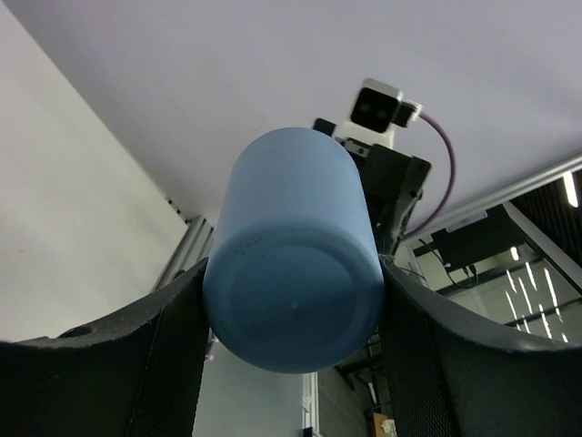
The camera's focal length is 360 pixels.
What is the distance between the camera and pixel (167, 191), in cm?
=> 84.9 centimetres.
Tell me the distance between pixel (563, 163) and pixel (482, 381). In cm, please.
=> 94.5 centimetres.
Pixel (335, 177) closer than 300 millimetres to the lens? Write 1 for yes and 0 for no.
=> 1
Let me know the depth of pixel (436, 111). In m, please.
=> 0.747 metres.
